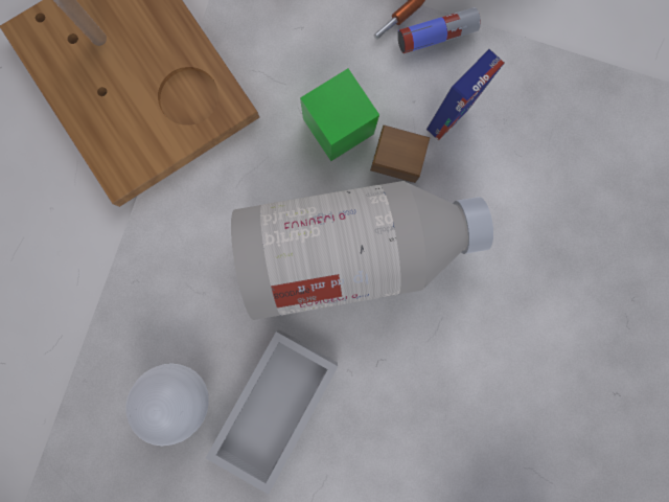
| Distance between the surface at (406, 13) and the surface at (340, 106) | 8.7 centimeters |
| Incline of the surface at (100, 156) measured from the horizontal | 0 degrees |
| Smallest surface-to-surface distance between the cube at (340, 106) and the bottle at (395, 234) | 2.7 centimeters |
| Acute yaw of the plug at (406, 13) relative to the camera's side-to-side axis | 42 degrees |
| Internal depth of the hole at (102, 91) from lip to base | 0.7 centimeters |
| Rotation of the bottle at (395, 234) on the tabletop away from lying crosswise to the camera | 10 degrees |
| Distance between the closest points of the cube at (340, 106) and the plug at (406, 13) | 3.9 centimeters |
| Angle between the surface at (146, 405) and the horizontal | 16 degrees |
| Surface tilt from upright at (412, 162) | 90 degrees |
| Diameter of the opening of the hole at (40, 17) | 0.6 centimeters |
